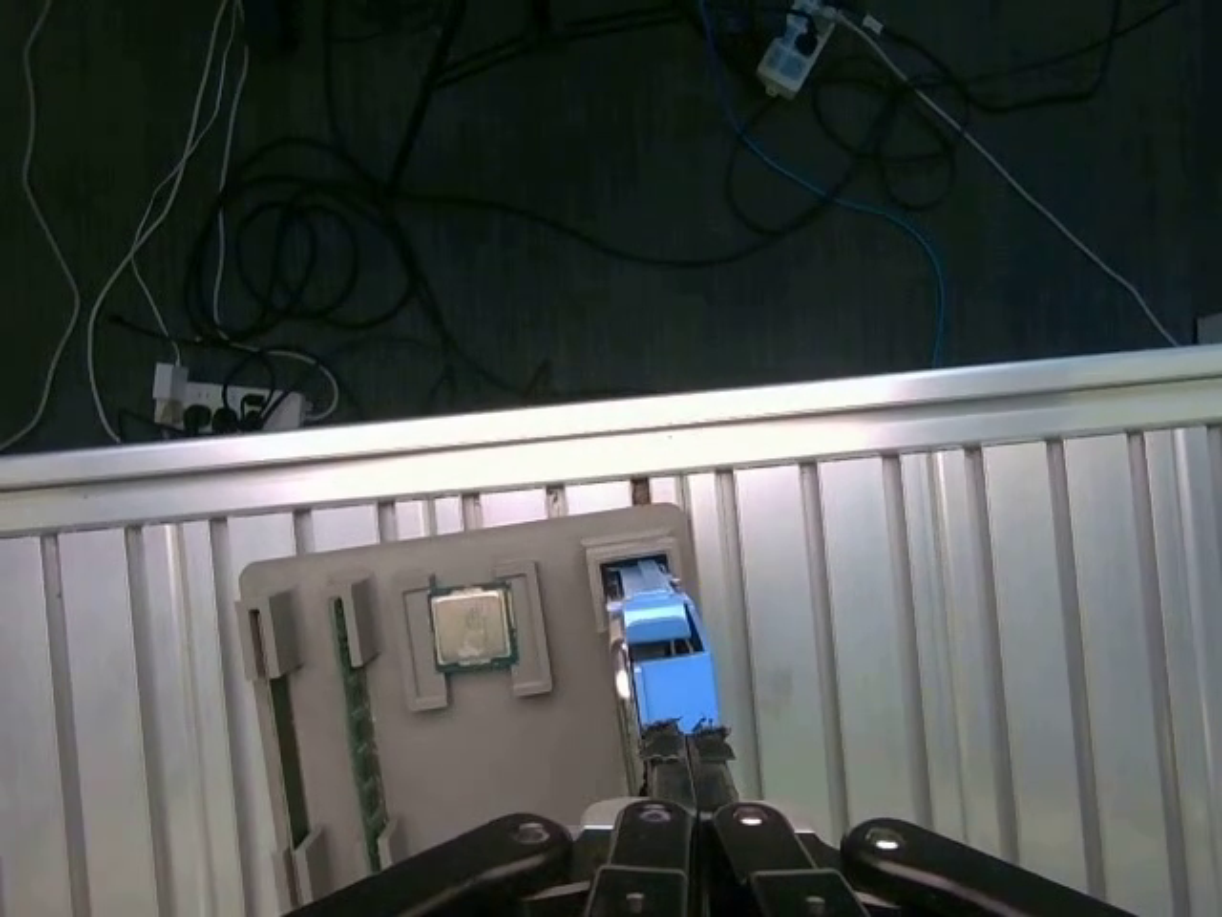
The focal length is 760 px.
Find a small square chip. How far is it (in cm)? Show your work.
Location: (472, 616)
Endpoints: (468, 586), (477, 668)
Size in pixels = sqrt((477 - 468)**2 + (668 - 586)**2) = 82 px
True size ~ 3.7 cm
Depth = focal length * true size / size in pixels = 760 * 3.7 / 82 = 34.3 cm
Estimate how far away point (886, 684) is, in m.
0.353
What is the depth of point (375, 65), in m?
1.165
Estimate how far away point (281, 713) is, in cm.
33.4
